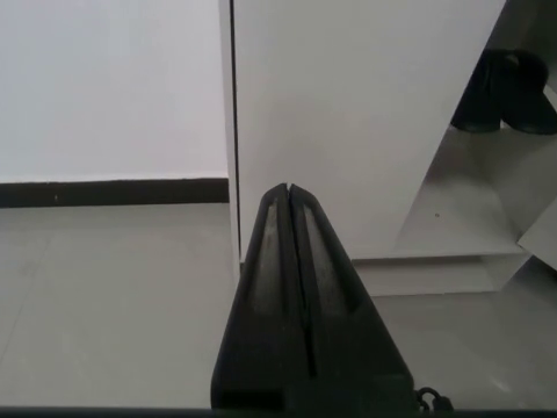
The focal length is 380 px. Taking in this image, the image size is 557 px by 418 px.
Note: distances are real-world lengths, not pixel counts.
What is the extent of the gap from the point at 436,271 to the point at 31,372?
698mm

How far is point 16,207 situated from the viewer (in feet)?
2.311

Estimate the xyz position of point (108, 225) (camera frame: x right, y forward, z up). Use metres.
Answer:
(-0.329, 0.706, -0.032)

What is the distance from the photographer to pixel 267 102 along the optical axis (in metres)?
0.357

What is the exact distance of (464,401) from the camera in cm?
57.8

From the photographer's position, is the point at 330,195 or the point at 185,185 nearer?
the point at 330,195

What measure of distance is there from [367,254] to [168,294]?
1.117ft

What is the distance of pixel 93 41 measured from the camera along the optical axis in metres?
0.531

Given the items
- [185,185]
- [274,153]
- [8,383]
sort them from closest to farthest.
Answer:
[274,153], [8,383], [185,185]

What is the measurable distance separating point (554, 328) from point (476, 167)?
1.003ft

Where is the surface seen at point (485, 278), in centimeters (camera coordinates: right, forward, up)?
(37.7, 70.2, -12.6)

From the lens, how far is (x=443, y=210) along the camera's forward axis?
0.642 m

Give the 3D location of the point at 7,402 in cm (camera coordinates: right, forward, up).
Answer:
(-39.3, 51.3, -28.1)

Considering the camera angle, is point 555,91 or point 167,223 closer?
point 555,91

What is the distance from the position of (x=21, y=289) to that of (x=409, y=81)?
0.684 metres

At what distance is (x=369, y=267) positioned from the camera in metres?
0.675

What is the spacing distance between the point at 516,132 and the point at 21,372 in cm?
85.5

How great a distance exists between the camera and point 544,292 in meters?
0.705

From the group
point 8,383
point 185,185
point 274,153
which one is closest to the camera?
point 274,153

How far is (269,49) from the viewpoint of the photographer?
0.321 meters

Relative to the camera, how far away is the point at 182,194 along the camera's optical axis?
727mm

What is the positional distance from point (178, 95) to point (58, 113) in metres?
0.201
